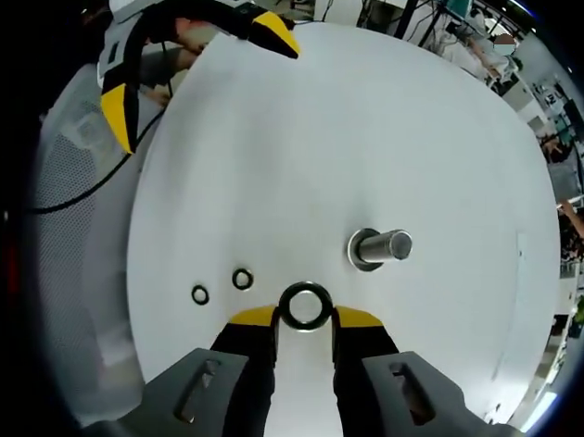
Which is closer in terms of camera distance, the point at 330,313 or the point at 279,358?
the point at 330,313

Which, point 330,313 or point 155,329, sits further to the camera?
point 155,329

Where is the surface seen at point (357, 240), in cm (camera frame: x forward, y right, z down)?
(15.2, 5.3, 1.8)

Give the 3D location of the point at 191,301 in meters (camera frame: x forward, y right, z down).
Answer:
(0.153, -0.093, 0.076)

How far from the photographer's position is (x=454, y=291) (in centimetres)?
15.0

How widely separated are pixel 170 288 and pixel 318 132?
21.4cm

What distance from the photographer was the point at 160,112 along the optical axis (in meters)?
0.196

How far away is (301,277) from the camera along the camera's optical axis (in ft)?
0.518

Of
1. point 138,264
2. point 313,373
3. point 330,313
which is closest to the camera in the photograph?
point 330,313

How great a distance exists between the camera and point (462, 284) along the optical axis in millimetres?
151

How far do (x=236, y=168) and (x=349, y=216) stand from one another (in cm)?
11.3

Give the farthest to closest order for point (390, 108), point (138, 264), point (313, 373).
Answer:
point (390, 108), point (138, 264), point (313, 373)

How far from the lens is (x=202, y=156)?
0.597 feet

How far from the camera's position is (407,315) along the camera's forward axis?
14.8 centimetres

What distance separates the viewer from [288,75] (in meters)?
0.207

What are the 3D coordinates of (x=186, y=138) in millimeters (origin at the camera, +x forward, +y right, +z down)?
(188, -120, -91)

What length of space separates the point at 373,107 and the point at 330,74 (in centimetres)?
7.6

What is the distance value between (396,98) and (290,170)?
0.607ft

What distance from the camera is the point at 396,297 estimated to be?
6.00 inches

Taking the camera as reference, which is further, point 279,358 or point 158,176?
point 158,176

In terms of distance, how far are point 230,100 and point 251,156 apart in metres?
0.092

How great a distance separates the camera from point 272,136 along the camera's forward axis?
0.185m

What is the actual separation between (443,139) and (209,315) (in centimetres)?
34.0
